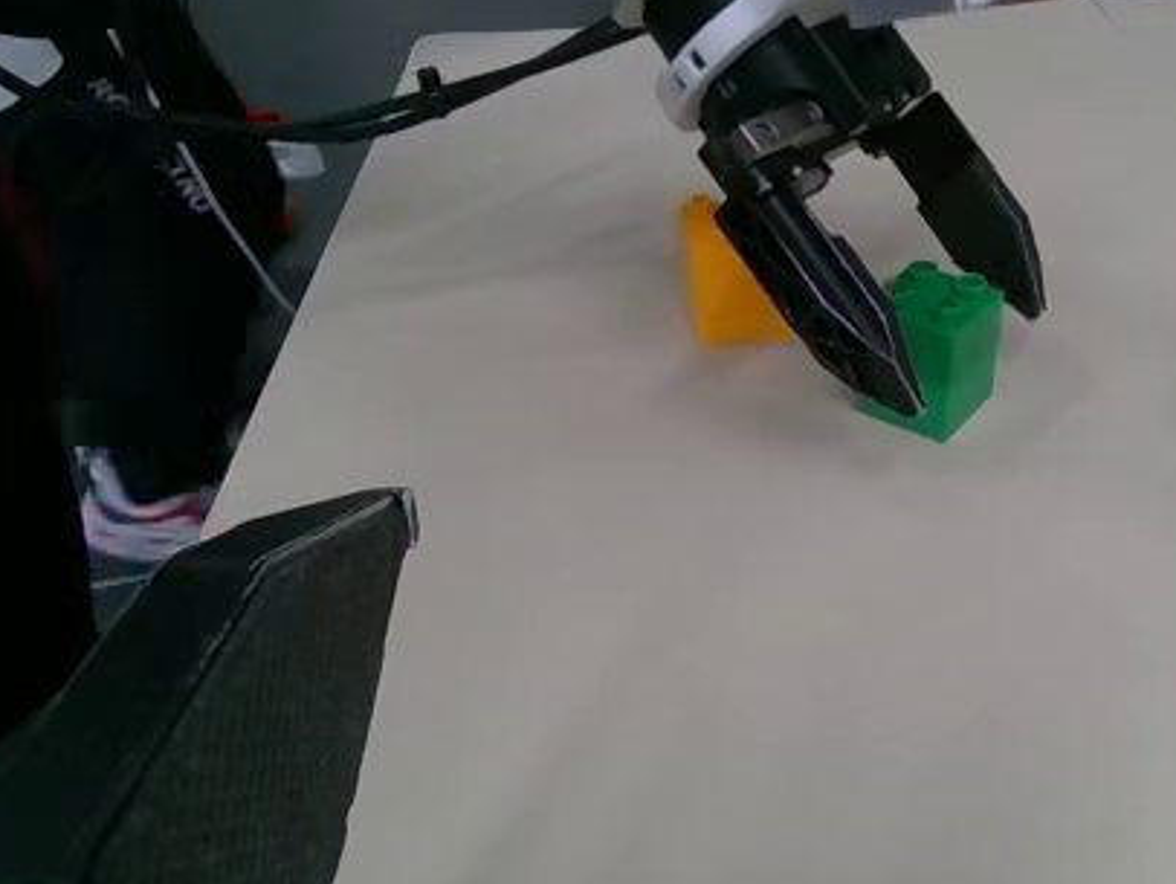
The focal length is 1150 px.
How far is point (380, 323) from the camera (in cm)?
39.2
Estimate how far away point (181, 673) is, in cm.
6.4
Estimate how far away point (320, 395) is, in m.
0.355
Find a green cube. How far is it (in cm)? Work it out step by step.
Location: (951, 314)
Endpoints: (917, 432), (959, 275)
Size in pixels = √((959 - 917)² + (432 - 275)²) = 163 px
Actual size ≈ 4.6 cm
Distance from the camera = focal length × actual size / size in pixels = 1150 × 4.6 / 163 = 32.5 cm
